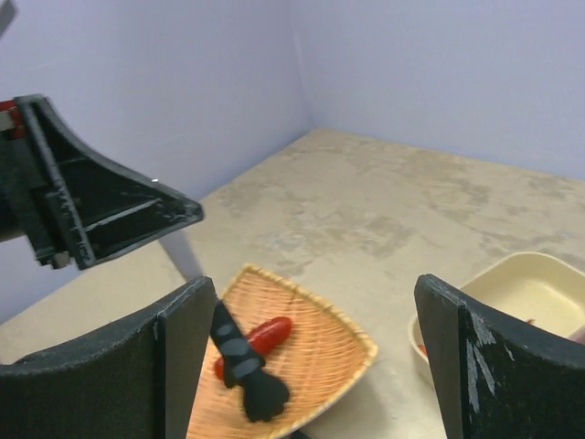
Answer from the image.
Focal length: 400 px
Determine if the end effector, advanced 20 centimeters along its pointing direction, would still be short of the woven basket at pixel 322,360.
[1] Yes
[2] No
2
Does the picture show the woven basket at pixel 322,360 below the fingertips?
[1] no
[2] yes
2
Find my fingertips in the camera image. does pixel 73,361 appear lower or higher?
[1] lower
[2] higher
1
